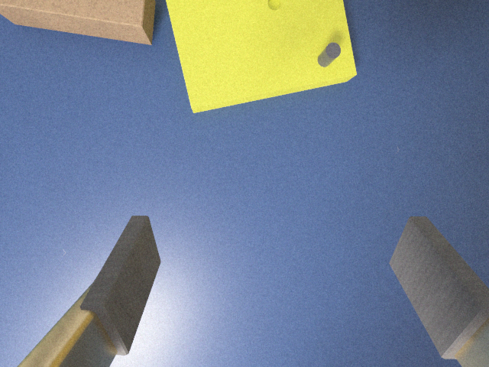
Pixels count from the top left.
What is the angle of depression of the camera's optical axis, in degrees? 83 deg
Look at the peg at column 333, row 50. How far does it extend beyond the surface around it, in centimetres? 1.8 centimetres
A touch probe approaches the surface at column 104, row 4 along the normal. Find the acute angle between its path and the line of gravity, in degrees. 0 deg
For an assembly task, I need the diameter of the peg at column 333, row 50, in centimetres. 1.3 centimetres
